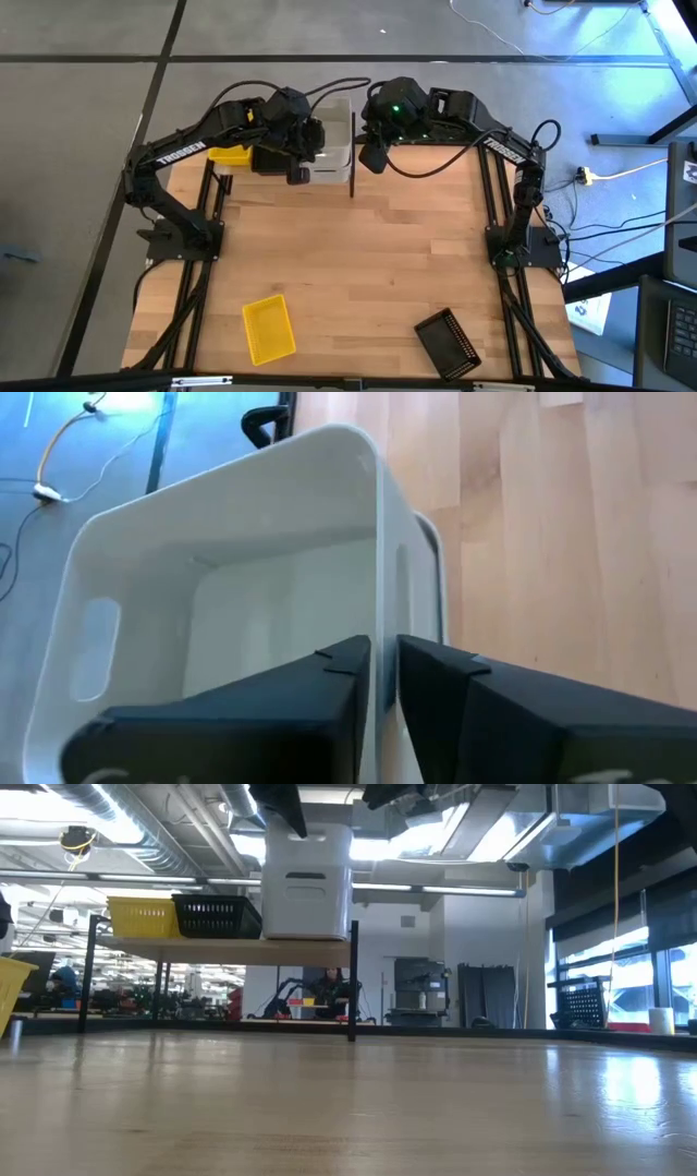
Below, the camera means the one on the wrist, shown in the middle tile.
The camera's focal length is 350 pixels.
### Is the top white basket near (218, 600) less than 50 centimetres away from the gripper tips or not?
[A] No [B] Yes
B

